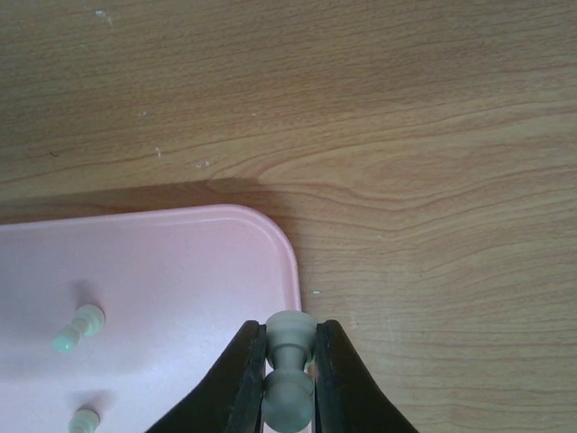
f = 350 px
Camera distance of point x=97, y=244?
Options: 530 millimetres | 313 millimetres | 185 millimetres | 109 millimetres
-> 185 millimetres
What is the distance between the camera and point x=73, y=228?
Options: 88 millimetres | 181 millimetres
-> 181 millimetres
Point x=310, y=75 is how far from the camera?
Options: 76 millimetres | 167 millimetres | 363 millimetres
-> 167 millimetres
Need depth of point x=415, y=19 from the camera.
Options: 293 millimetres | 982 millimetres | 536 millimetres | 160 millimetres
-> 160 millimetres
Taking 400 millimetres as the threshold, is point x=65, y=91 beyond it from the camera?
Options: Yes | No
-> No
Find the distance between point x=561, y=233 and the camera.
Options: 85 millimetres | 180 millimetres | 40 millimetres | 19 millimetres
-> 180 millimetres
